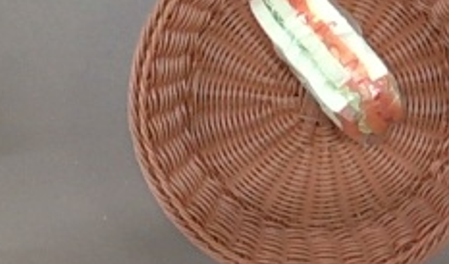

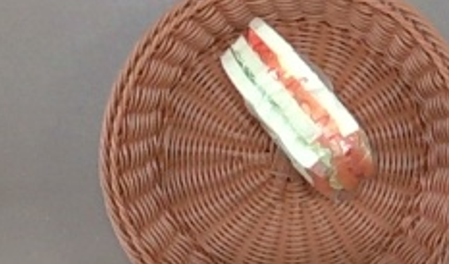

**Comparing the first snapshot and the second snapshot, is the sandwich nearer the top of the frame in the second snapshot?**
No

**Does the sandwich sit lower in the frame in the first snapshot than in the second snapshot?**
No

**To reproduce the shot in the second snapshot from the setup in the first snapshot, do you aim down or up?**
Up

